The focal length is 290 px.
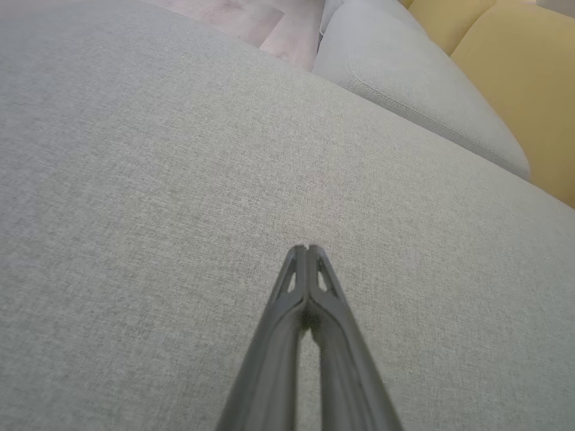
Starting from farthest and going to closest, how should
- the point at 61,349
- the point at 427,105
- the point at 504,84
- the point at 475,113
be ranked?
1. the point at 504,84
2. the point at 475,113
3. the point at 427,105
4. the point at 61,349

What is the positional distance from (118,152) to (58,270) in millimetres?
80

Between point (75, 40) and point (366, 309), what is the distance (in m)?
0.319

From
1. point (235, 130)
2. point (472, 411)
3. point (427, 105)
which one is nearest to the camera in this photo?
point (472, 411)

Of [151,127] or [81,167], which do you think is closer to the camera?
[81,167]

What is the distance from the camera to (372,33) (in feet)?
2.803

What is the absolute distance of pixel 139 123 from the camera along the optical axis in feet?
0.675

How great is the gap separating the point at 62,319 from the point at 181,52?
26.8cm

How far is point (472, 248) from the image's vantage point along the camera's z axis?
9.49 inches

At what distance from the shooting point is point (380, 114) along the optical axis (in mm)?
385

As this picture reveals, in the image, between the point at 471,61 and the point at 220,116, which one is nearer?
the point at 220,116

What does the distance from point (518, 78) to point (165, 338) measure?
1.251 meters

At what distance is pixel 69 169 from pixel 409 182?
0.259m

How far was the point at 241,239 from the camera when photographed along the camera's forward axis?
0.172 m

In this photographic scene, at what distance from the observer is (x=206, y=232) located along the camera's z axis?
168 mm

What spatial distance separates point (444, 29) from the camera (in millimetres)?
1592

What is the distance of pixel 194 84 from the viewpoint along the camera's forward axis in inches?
10.28

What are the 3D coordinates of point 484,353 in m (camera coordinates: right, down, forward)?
(0.132, 0.092, 0.180)

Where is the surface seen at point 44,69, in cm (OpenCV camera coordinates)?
(-17.5, -10.6, 21.7)

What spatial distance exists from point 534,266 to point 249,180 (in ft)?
0.912

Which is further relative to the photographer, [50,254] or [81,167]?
[81,167]

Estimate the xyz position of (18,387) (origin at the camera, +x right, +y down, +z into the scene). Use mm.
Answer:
(-102, 65, 108)

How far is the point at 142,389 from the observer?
0.392 ft
